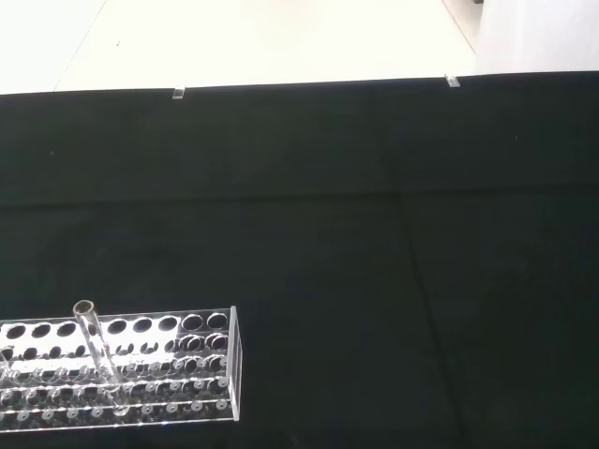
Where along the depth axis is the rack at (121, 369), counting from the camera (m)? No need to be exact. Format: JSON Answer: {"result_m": 0.53}
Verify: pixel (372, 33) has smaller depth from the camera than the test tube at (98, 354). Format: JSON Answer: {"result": false}
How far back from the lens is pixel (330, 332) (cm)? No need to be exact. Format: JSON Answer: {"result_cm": 63}
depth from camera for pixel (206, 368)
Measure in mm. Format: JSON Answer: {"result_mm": 539}
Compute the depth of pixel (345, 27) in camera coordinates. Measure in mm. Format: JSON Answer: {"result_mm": 2845}
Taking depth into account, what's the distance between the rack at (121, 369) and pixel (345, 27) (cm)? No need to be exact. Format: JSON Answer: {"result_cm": 259}
